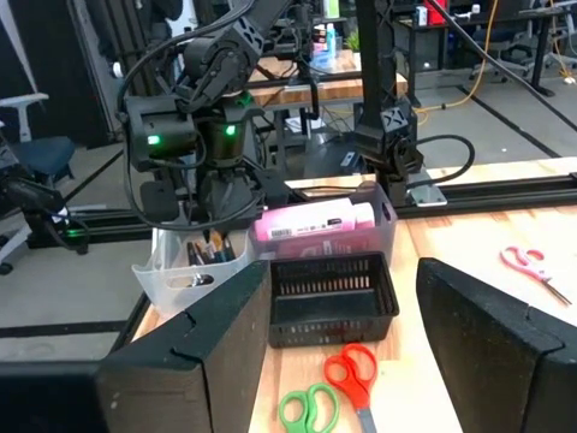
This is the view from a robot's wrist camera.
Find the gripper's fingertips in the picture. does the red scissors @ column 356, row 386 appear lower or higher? lower
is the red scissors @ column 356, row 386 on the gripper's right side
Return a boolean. true
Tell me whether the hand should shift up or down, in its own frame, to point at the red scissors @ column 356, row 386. down
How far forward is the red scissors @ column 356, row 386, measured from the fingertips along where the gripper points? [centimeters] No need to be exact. 20 cm
